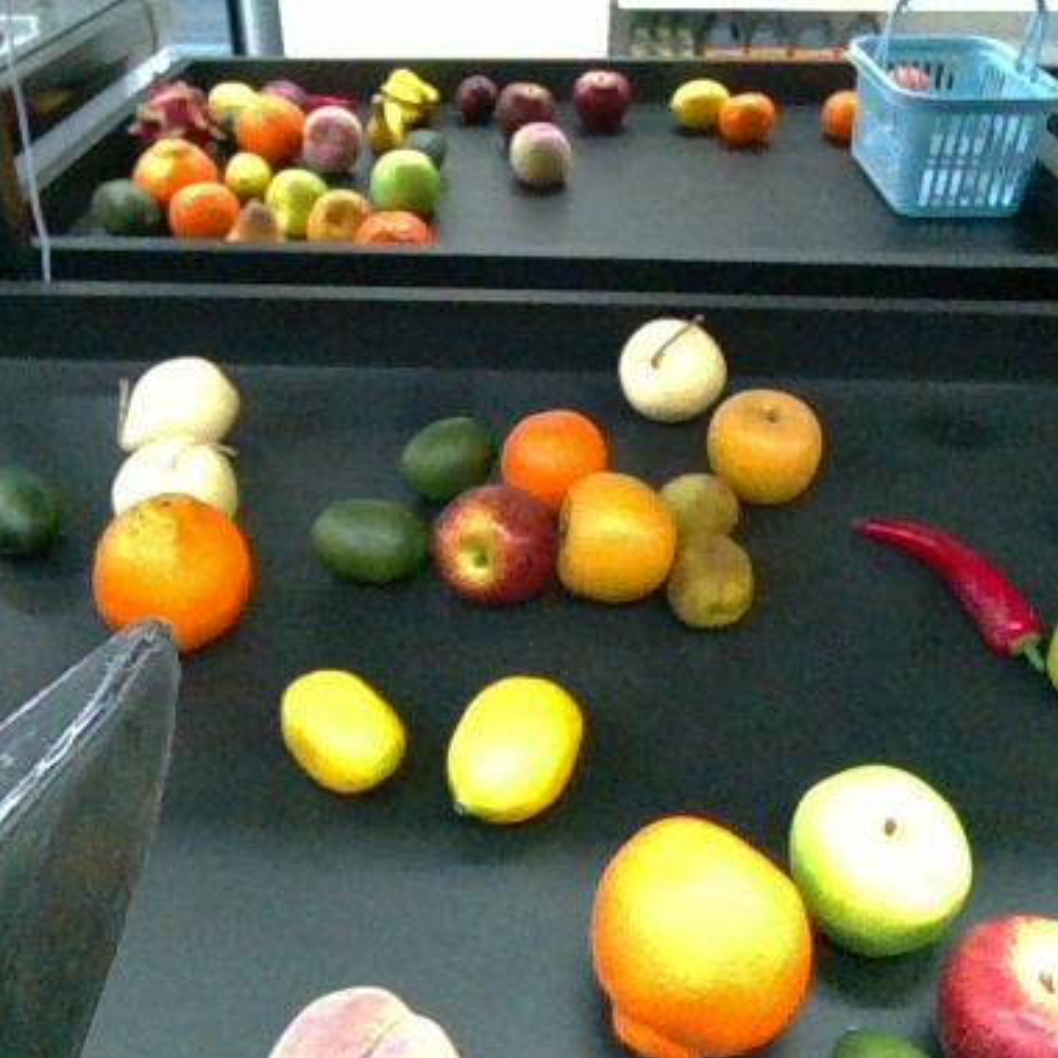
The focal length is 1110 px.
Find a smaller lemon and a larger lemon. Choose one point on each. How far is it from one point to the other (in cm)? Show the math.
Smaller lemon: pixel (343, 725), depth ≈ 60.0 cm
Larger lemon: pixel (513, 750), depth ≈ 57.8 cm
Gap in the image plane ≈ 9.3 cm
Depth gap = 60.0 − 57.8 = 2.2 cm
Distance = √(gap in the image plane² + depth gap²) = √(9.3² + 2.2²) = 9.6 cm
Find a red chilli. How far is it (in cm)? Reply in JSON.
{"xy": [970, 580], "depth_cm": 73.3}
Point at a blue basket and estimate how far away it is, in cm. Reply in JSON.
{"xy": [959, 121], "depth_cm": 129.9}
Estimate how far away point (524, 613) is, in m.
0.731
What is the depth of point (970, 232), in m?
1.324
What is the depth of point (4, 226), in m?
1.029
